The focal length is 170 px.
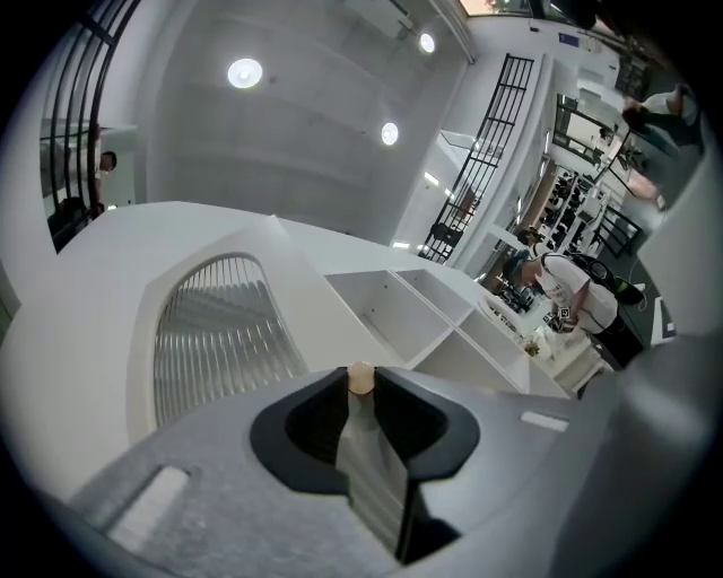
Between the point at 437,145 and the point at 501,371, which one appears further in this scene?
the point at 437,145

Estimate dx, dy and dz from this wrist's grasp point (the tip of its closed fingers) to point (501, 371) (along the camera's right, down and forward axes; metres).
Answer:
(0.401, 0.195, 0.275)

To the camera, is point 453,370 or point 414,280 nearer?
point 453,370

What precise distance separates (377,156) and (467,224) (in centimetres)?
333.5

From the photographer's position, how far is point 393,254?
1.766 meters

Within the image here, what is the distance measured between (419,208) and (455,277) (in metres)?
4.901

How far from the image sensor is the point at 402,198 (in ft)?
16.741

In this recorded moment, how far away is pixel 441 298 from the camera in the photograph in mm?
777

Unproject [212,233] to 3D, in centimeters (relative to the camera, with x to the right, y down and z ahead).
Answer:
(-96.6, -35.4, 88.7)

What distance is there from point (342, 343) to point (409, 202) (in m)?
6.031

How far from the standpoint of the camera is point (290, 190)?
4.024 metres

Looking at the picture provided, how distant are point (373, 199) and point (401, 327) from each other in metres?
5.618

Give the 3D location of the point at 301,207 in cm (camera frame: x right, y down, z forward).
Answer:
(-170.8, -230.0, 450.6)

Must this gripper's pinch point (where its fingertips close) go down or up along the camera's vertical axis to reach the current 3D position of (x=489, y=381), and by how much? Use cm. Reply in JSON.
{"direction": "down", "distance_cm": 23.0}

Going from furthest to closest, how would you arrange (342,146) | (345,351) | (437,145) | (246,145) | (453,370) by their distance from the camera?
1. (437,145)
2. (342,146)
3. (246,145)
4. (453,370)
5. (345,351)

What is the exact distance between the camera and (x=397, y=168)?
4.700 meters

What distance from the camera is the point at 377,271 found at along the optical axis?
620 millimetres

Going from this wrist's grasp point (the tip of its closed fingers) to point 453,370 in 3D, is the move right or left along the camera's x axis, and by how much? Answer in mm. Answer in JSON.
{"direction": "right", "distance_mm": 298}

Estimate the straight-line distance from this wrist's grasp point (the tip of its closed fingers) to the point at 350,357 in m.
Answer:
0.022

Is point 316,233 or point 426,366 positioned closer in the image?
point 426,366

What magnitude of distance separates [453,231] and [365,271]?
15.391 ft

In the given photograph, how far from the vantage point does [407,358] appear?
0.624m

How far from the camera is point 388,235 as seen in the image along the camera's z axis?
574.5 cm

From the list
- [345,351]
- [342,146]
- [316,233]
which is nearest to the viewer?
[345,351]

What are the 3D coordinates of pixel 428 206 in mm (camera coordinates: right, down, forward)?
(2648, -3160, 6032)

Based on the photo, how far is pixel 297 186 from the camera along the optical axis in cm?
405.8

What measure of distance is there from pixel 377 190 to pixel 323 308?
5.963 meters
